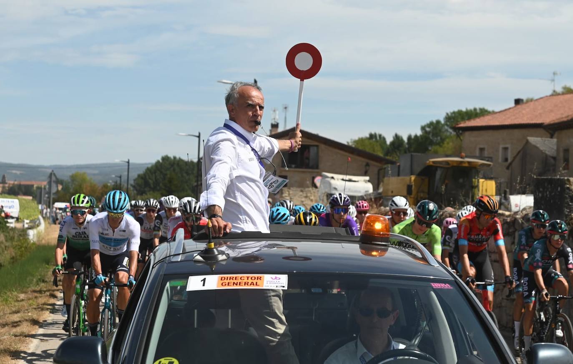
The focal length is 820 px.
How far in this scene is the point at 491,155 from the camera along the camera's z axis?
71000 millimetres

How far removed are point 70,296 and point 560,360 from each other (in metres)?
8.42

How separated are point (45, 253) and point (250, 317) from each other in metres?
26.0

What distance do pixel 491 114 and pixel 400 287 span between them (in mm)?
73217

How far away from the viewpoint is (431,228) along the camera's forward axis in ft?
30.6

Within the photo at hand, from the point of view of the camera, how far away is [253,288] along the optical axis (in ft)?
11.5

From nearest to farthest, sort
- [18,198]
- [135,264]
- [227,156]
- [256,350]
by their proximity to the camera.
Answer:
[256,350] < [227,156] < [135,264] < [18,198]

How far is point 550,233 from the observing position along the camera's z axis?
9695 mm

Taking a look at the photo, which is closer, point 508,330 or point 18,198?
point 508,330

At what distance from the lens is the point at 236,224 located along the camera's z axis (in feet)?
16.9

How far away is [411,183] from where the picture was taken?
1242 inches

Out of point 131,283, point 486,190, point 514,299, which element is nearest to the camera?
point 131,283

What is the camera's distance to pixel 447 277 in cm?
368

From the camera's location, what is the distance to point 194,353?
11.2ft

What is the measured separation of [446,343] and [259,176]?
2.00 meters

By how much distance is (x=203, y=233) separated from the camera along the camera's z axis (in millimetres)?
4488

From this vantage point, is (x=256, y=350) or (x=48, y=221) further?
(x=48, y=221)

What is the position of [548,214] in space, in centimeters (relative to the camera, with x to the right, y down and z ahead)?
(370, 46, 1160)

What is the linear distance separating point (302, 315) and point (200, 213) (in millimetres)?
7473

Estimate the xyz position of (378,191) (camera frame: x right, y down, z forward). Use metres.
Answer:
(4.94, 0.52, 43.91)

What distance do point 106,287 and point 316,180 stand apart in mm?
22011

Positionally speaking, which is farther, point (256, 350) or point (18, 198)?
point (18, 198)

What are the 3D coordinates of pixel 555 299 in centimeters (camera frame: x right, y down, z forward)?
(314, 137, 959)
